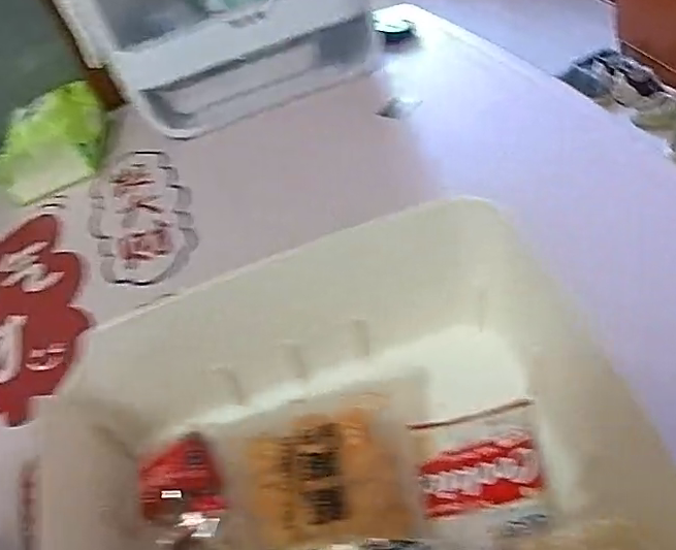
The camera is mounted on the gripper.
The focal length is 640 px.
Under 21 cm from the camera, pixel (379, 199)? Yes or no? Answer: No
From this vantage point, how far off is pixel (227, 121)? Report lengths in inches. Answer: 23.8
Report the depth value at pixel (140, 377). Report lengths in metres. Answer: 0.316
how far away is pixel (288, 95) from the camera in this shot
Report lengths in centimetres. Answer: 61.4
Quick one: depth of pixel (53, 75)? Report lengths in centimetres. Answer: 70.4
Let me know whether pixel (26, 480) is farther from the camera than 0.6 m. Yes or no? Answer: No
